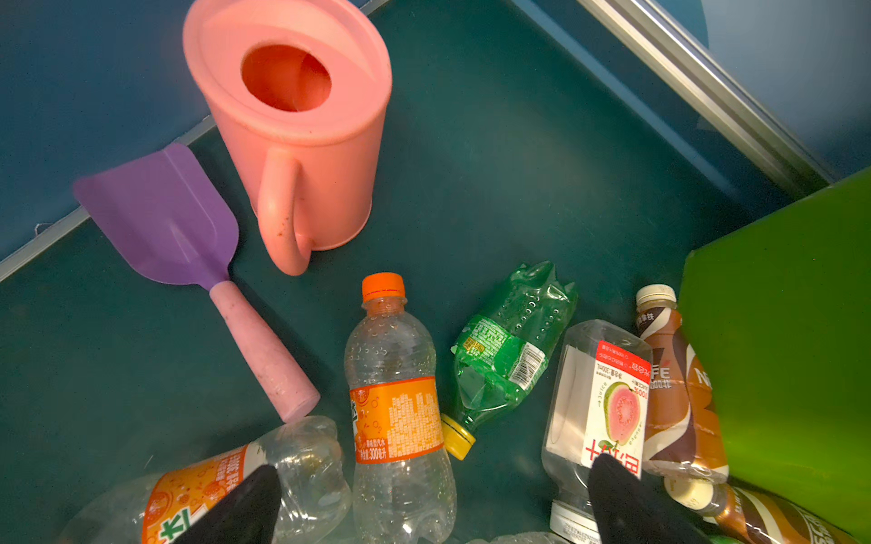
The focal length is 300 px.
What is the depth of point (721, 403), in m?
0.260
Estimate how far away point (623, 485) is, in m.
0.078
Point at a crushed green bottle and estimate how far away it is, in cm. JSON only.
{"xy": [509, 337], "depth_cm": 23.5}
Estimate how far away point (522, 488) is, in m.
0.246
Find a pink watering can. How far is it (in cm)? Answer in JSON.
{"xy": [288, 63], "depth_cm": 16.1}
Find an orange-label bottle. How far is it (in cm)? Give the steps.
Position in the image: (394, 410)
Edge pixels: (353, 427), (439, 415)
Size in pixels = sqrt((439 - 353)^2 + (427 - 415)^2) = 87 px
True size: about 5.3 cm
Distance = focal length * true size / size in pixels = 300 * 5.3 / 87 = 18.3 cm
